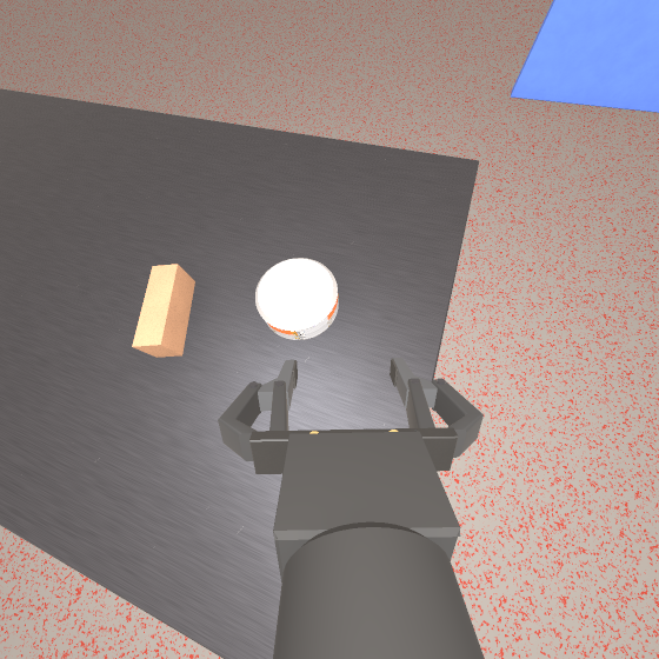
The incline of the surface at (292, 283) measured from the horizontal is 0°.
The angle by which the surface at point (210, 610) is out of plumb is 90°.
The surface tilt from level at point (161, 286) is 0°.
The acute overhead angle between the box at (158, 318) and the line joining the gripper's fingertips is 88°.
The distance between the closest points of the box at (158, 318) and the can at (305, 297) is 8.7 centimeters.
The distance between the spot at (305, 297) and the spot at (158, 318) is 14.8 centimeters.
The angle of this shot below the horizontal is 67°.
